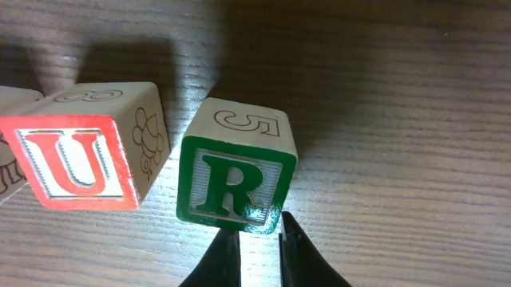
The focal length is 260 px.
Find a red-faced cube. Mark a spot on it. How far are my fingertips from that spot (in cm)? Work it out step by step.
Where the fingertips would meet: at (252, 237), depth ≈ 9.5 cm
Red-faced cube: at (85, 136), depth ≈ 6.5 cm
Ahead = object depth − fingertip depth = 6.5 − 9.5 = -3.0 cm
Right of the fingertips ≈ -4.2 cm
Down from the fingertips ≈ -3.6 cm
Distance = √(ahead² + right² + down²) = √((-3.0)² + (-4.2)² + (-3.6)²) = 6.3 cm
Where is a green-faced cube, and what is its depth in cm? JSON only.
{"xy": [238, 159], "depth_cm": 6.9}
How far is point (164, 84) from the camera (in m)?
0.089
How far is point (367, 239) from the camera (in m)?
0.120
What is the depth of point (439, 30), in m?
0.079
